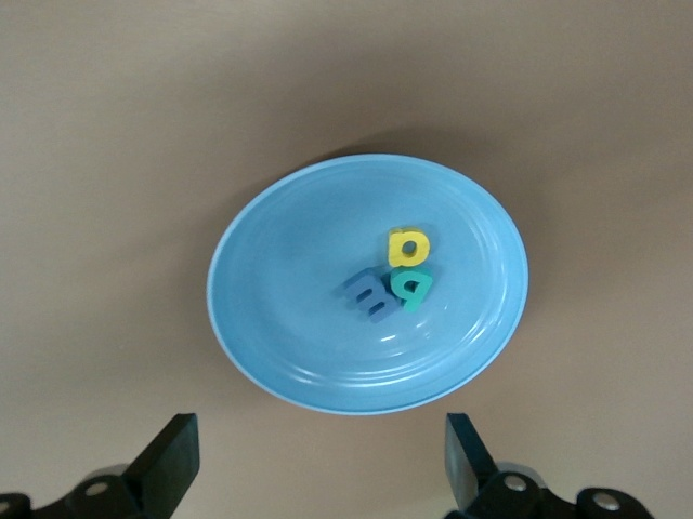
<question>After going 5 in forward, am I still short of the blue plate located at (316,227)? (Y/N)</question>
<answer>N</answer>
